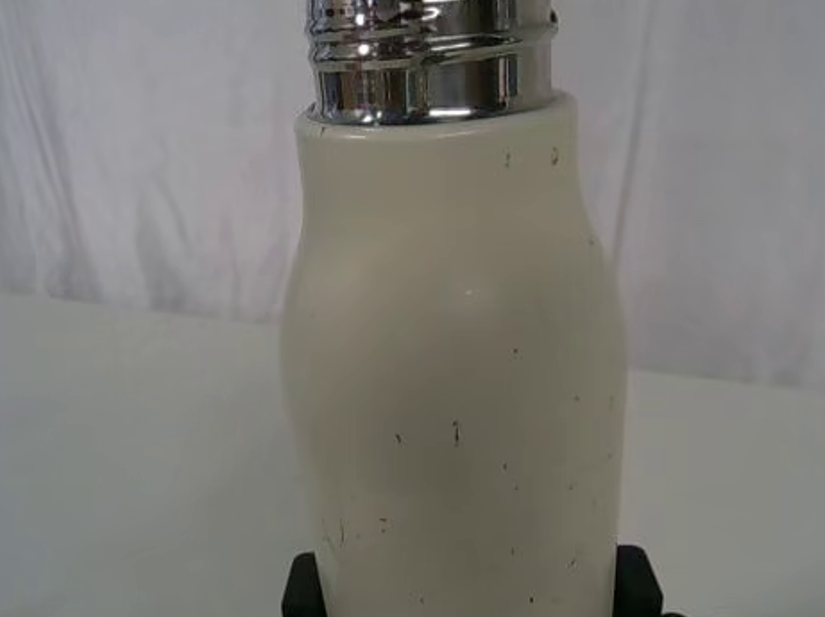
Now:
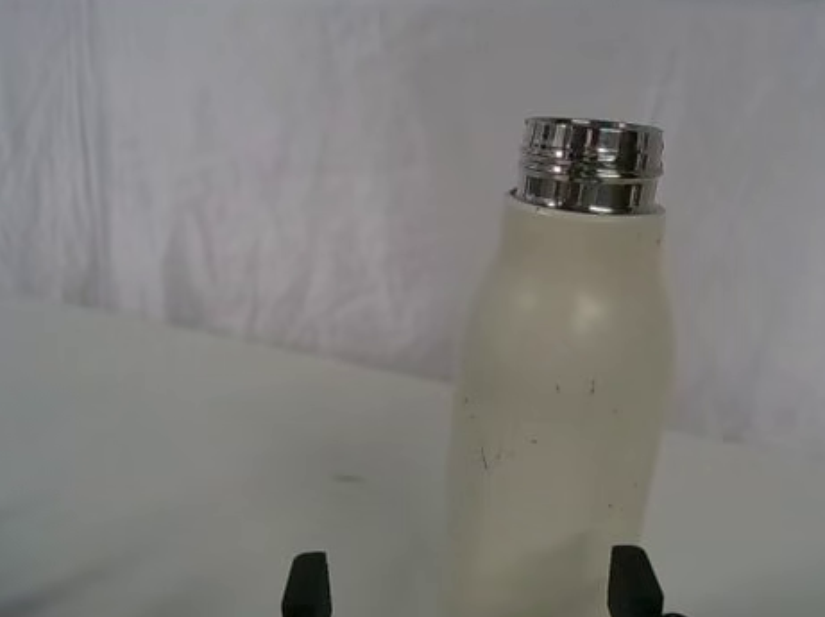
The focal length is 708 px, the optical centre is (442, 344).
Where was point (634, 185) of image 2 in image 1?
[501, 57]
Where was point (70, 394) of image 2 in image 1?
[25, 402]
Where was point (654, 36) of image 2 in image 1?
out of view
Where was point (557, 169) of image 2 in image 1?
[363, 49]
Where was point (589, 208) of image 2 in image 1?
[430, 114]
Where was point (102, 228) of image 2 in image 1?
[70, 210]
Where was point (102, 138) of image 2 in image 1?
[50, 111]
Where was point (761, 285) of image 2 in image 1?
[811, 189]
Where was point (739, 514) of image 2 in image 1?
[796, 484]
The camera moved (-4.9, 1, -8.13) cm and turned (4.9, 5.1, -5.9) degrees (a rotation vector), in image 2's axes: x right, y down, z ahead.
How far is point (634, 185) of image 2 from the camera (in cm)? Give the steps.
Same point in image 1: (501, 57)
Lens distortion: small
Without the rotation = (501, 57) rotated by (-4.9, -5.1, 5.9) degrees = (462, 131)
Shift in x = 462 - 634 = -172 px
Pixels from centre = 462 - 442 = 20 px
Depth = (focal length · move right - pixels from centre · move ahead) / shift = (708 · (-4.9) - 20 · (-8.13)) / (-172) = (-3469.2 - (-162.6)) / (-172) = -3306.6 / (-172) = 19.2 cm
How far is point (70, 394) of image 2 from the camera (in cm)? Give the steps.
Same point in image 1: (25, 402)
Lens distortion: small
Without the rotation = (25, 402) rotated by (-4.9, -5.1, 5.9) degrees = (-76, 419)
Shift in x = -76 - 70 = -146 px
Pixels from centre = -76 - 442 = -518 px
Depth = (focal length · move right - pixels from centre · move ahead) / shift = (708 · (-4.9) - (-518) · (-8.13)) / (-146) = (-3469.2 - 4211.34) / (-146) = -7680.54 / (-146) = 52.6 cm
